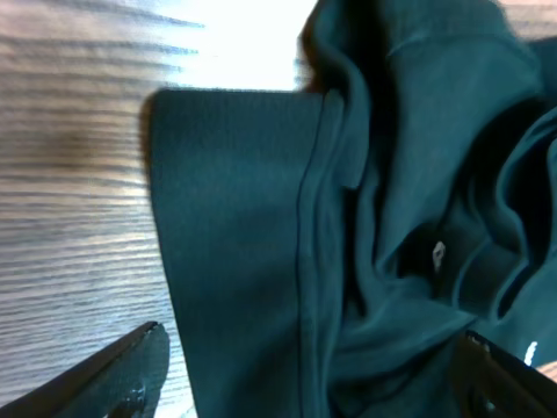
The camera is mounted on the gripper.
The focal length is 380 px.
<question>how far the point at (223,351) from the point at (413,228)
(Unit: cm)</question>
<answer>9.9</answer>
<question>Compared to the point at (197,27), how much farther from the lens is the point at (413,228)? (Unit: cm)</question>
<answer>2.5</answer>
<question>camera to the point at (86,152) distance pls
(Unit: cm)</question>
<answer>13.7</answer>
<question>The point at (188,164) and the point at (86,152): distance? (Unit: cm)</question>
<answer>3.5</answer>
